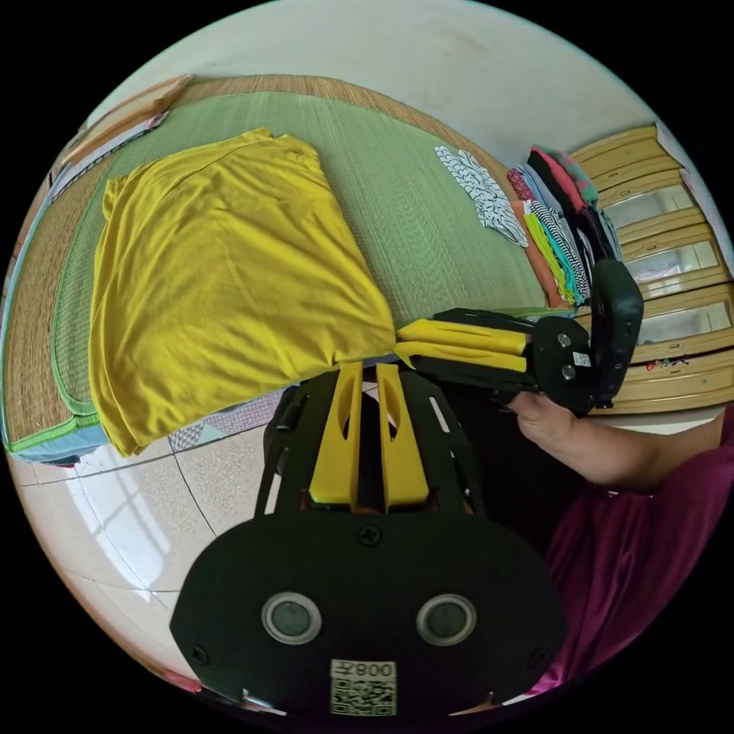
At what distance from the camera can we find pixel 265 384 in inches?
8.13

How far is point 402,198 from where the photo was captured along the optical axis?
0.36m

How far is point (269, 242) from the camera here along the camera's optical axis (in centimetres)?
21.5

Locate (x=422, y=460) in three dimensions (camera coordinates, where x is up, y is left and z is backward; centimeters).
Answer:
(-3.1, -1.8, -7.3)

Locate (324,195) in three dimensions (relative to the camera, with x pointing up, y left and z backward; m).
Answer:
(0.270, 0.072, -0.255)

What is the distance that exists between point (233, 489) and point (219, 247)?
0.86 m

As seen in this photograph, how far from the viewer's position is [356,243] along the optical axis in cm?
29.7

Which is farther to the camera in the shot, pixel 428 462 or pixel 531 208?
pixel 531 208

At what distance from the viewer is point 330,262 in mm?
249

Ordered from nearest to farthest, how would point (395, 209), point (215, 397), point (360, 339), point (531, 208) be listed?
point (215, 397) → point (360, 339) → point (395, 209) → point (531, 208)

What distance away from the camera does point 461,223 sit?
1.438 ft

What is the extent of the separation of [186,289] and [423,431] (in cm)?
26.5

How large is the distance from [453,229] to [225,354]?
20.24 inches

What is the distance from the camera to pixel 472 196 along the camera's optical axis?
486 mm

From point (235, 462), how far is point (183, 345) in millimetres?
723

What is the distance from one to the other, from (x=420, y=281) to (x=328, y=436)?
1.088 ft

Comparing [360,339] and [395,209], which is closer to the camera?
[360,339]

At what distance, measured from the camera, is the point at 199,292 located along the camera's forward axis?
0.579 feet

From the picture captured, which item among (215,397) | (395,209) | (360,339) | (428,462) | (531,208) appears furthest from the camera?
(531,208)

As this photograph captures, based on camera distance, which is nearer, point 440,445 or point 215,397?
point 440,445

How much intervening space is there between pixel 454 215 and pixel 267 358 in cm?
54.4

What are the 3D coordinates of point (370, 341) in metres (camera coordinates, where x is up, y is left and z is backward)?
(0.038, 0.002, -0.252)

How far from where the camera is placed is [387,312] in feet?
0.87
